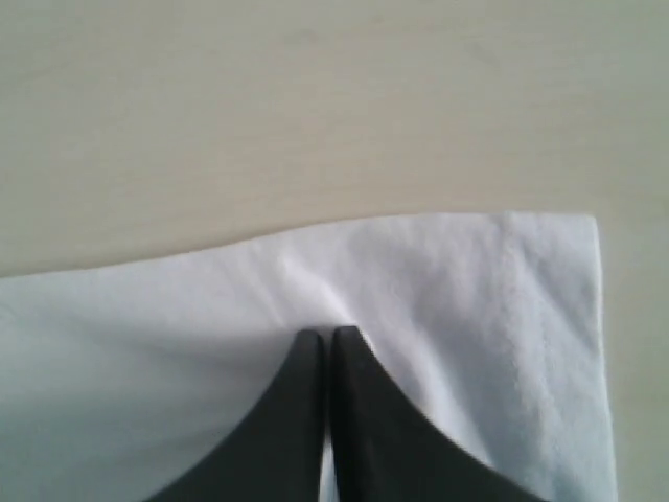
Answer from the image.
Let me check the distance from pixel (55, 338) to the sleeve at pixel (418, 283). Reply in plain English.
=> My estimate is 3.6 in.
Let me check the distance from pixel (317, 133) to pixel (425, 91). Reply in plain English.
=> My estimate is 1.1 in.
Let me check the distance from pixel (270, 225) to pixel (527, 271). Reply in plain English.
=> My estimate is 2.5 in.
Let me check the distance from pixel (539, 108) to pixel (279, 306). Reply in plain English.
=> My estimate is 3.1 in.
